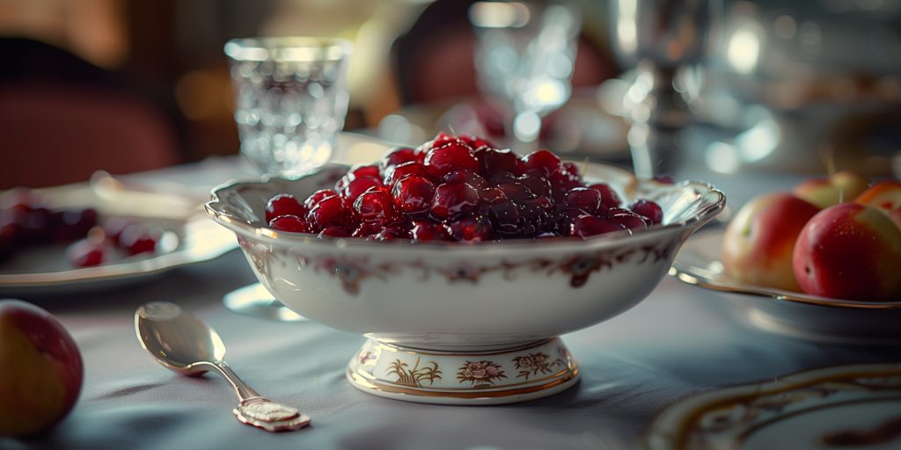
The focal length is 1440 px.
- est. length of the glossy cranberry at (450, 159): 2.1 cm
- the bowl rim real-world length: 18.9 cm
